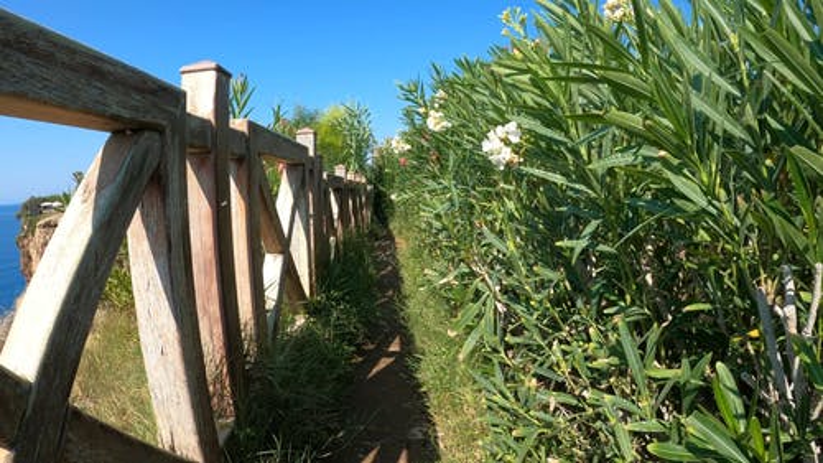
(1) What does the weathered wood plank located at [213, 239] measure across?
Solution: ~0.1 m.
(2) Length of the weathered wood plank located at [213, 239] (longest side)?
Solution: ~0.9 m.
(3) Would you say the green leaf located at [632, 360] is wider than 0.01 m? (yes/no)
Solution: Yes.
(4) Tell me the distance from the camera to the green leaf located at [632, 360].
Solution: ~1.5 m.
